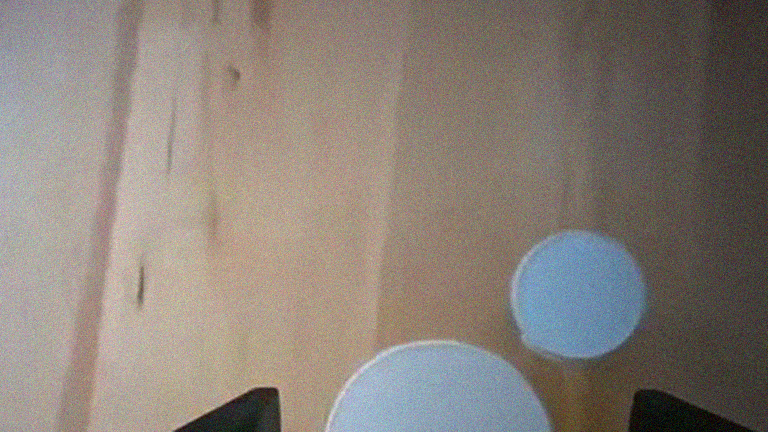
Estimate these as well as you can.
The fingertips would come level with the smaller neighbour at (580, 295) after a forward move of 2.5 cm.
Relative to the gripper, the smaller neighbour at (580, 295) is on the right.
